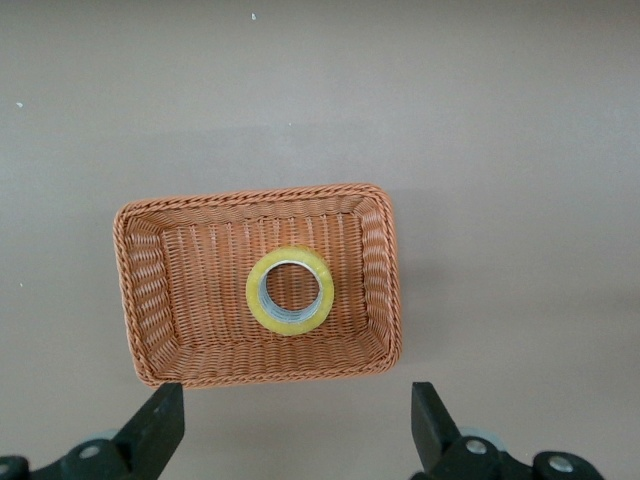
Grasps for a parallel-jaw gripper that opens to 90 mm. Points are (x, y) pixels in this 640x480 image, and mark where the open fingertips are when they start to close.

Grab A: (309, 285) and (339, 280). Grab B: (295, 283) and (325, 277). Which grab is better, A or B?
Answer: A

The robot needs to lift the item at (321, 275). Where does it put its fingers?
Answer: [[242, 274], [274, 283]]

